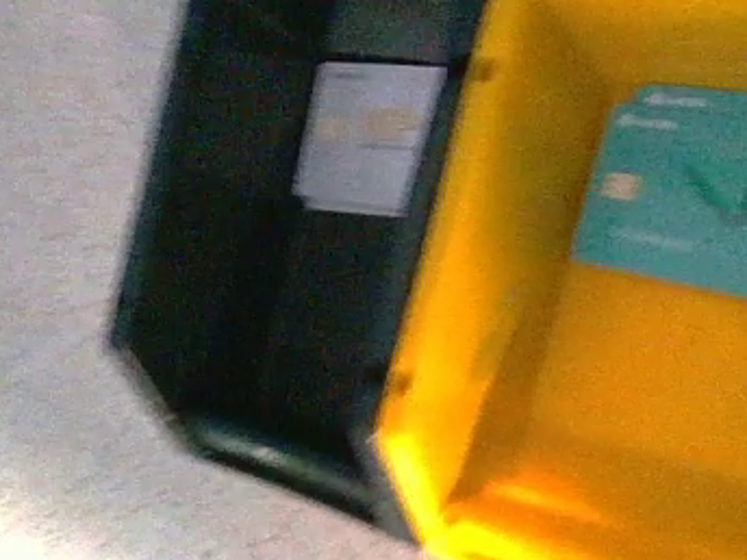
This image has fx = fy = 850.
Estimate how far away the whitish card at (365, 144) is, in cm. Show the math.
True span ≈ 5.8 cm
Opposite edges: (352, 213), (382, 64)
Span in pixels = √((382 − 352)² + (213 − 64)²) = 152 px
Distance = focal length × true span ÷ span in pixels = 850 × 5.8 ÷ 152 = 32.4 cm
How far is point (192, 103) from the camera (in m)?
0.294
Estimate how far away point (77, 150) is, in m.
0.435
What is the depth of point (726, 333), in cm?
26.9
